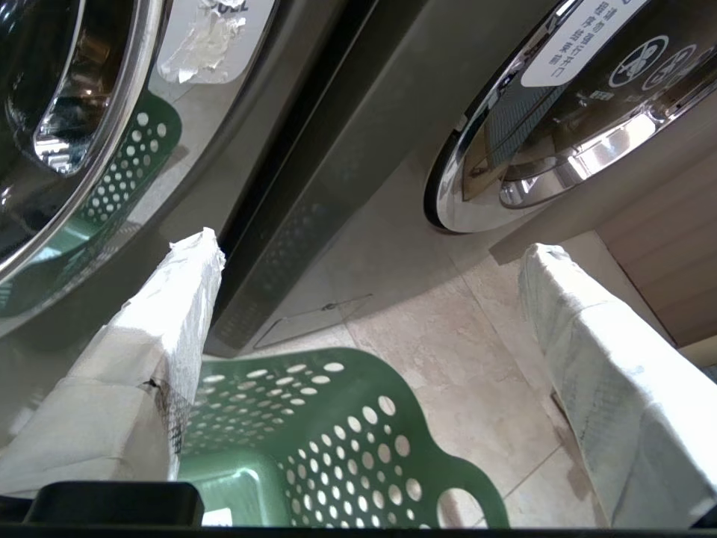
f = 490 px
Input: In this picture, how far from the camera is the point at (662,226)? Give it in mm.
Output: Roughly 1176 mm from the viewpoint.
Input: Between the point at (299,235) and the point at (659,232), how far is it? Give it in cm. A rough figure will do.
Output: Close to 107 cm.
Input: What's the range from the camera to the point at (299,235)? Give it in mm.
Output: Roughly 441 mm from the viewpoint.
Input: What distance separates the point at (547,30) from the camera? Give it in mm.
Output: The depth is 302 mm.
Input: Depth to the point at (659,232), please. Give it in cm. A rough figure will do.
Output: The camera is 118 cm from the point at (659,232).
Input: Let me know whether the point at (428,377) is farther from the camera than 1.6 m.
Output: No
